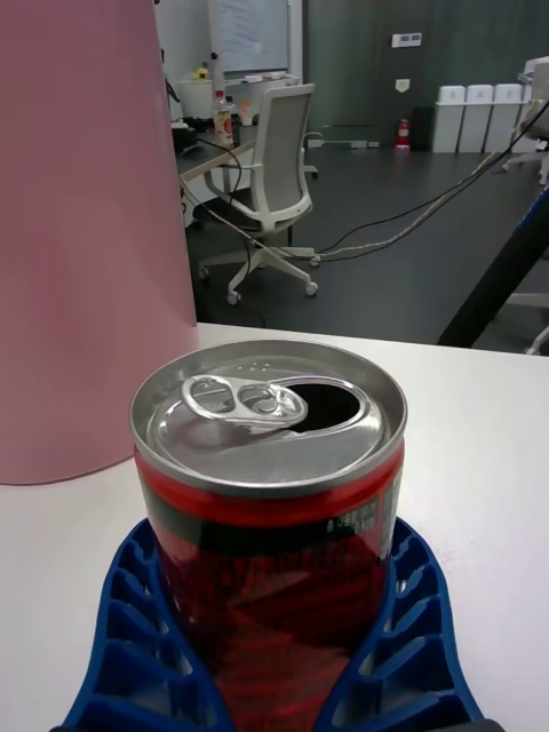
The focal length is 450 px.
Seen from the camera, point (220,257) lies at a depth of 2.62 m.
distance from point (288,317) to point (45,203) is roughly 2.03 m
The distance between the lens and point (431,447) is 0.22 m.
